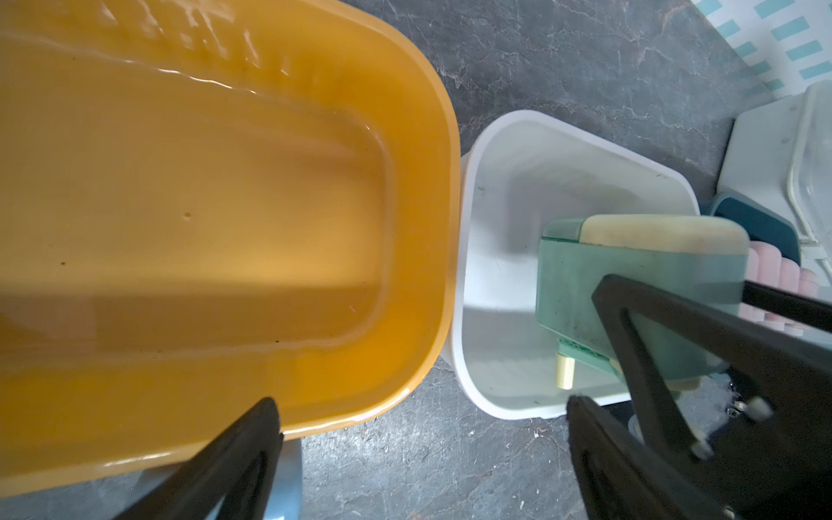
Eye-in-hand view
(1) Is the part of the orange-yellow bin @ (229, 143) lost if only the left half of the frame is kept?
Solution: No
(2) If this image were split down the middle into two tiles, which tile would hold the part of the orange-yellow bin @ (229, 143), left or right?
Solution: Left
